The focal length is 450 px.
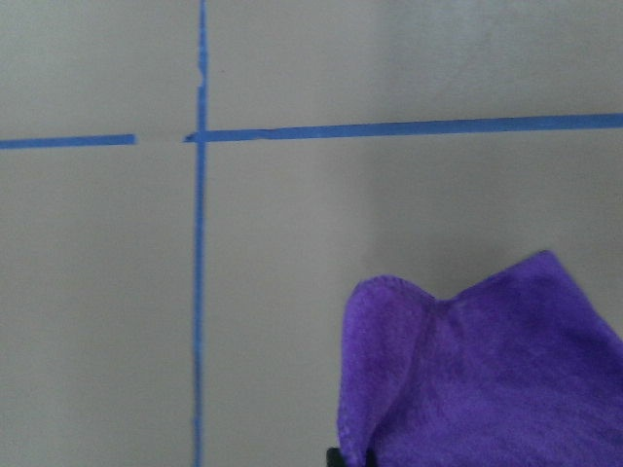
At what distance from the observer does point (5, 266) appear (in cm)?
48.0

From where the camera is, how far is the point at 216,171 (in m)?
0.403

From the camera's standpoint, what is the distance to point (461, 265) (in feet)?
1.115

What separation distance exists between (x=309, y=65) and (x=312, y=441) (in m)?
0.314

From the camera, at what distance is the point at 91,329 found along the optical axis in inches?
17.48

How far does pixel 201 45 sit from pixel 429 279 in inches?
11.33

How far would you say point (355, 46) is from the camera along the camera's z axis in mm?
366

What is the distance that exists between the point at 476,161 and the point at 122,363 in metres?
0.367

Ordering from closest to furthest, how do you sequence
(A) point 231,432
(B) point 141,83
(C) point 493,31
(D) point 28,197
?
(C) point 493,31, (A) point 231,432, (B) point 141,83, (D) point 28,197

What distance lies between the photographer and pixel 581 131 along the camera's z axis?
1.038 feet

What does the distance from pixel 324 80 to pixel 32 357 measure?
407 mm

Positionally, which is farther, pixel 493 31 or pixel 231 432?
pixel 231 432

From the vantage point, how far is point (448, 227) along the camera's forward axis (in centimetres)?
34.3

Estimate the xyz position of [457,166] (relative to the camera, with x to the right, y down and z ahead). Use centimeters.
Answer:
(10.9, -5.0, 34.1)

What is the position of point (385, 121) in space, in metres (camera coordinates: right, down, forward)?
(0.058, -0.088, 0.358)

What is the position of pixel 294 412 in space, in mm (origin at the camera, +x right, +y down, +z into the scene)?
(-15, 152, 379)

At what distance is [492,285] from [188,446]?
0.300 metres

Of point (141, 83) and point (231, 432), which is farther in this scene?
point (141, 83)

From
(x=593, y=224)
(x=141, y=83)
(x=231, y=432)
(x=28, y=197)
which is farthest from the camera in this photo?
(x=28, y=197)

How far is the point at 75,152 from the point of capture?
1.482ft

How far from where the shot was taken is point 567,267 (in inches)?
12.53

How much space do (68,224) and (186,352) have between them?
182 millimetres

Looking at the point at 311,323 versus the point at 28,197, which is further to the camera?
the point at 28,197
